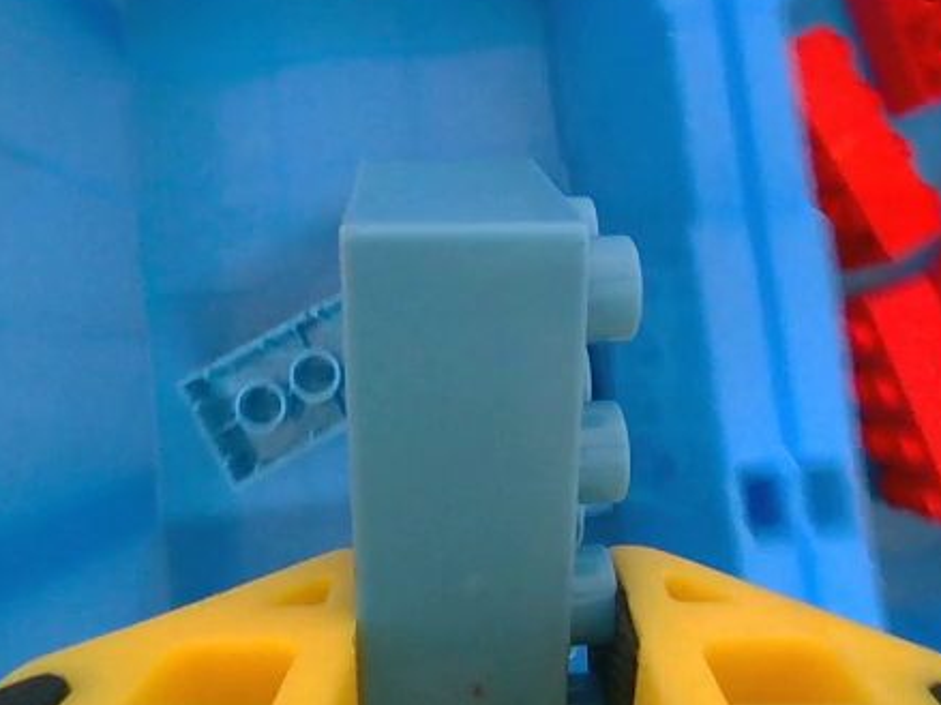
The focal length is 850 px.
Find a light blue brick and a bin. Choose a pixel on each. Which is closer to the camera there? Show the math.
Light blue brick: at (461, 448), depth ≈ 7.0 cm
Bin: at (665, 84), depth ≈ 14.8 cm
Depths: 7.0 < 14.8
Closer to the camera: light blue brick
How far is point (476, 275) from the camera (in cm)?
6.6
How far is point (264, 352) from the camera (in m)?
0.22
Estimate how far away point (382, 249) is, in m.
0.06
